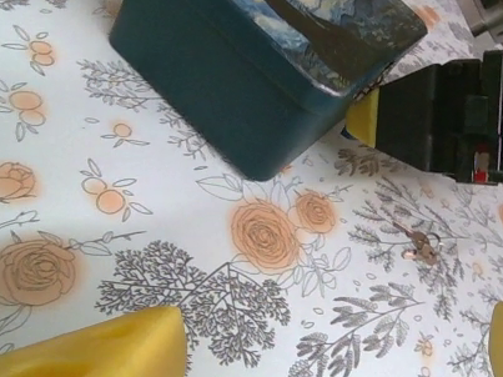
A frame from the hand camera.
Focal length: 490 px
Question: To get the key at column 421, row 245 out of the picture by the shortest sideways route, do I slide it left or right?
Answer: right

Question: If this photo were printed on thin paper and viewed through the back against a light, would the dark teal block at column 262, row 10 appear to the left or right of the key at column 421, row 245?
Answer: right

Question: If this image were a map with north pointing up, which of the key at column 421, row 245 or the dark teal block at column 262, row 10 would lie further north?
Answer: the dark teal block

